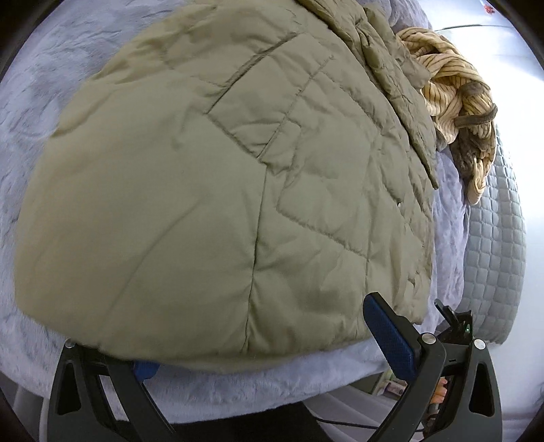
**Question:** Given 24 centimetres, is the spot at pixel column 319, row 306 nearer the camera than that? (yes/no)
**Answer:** Yes.

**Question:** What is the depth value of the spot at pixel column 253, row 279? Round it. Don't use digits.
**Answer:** Nine centimetres.

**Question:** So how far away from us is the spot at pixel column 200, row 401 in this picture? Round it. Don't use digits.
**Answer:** Nine centimetres.

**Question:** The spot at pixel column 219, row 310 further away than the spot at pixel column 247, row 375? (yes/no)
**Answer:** No.

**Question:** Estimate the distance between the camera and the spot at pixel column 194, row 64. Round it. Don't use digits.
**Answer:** Eight centimetres.

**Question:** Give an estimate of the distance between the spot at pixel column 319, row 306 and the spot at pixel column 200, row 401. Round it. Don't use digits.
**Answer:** Ten centimetres.

